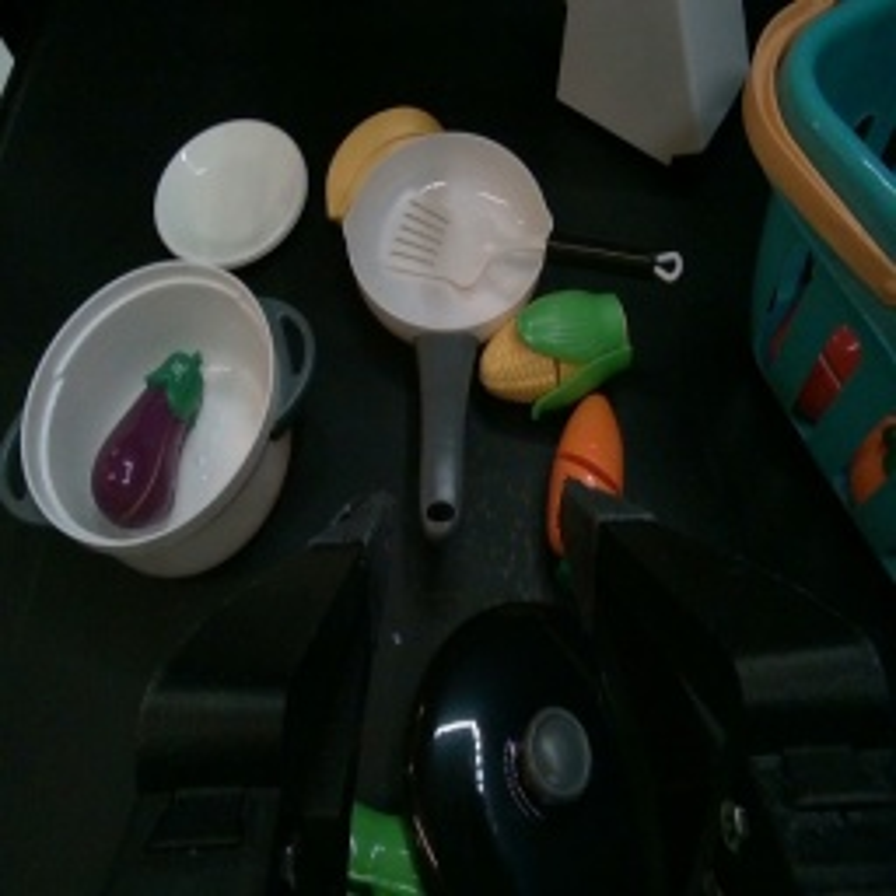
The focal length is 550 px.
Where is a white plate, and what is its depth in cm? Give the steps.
Position in the image: (229, 187)
Edges: (155, 194), (306, 194)
Size in the image = 306 - 155 = 151 px
Real size: about 10.4 cm
Distance from the camera = focal length * real size / size in the image = 550 * 10.4 / 151 = 37.9 cm
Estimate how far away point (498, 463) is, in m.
0.299
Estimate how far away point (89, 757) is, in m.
0.249
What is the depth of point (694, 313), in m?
0.339
